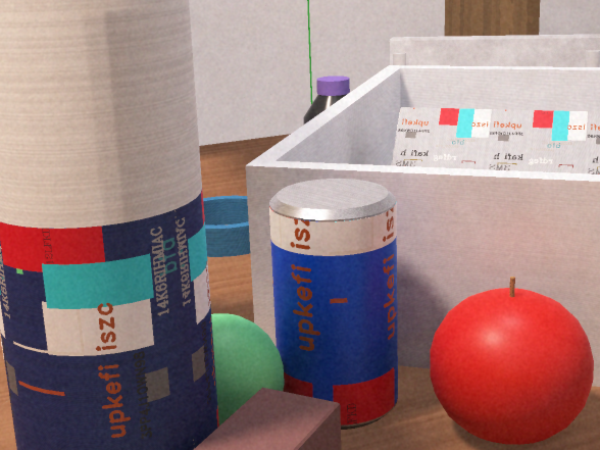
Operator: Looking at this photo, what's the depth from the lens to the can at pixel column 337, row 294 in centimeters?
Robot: 48.8
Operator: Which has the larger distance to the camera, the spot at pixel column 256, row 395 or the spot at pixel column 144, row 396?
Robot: spot at pixel column 256, row 395
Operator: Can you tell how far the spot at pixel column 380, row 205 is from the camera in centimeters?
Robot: 48.8
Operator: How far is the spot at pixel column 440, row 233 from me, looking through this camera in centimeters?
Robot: 55.2
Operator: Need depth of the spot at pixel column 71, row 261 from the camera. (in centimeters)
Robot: 36.1
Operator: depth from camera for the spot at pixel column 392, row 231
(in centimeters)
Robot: 49.7
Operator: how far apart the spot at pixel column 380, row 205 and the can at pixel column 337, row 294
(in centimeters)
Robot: 4.9
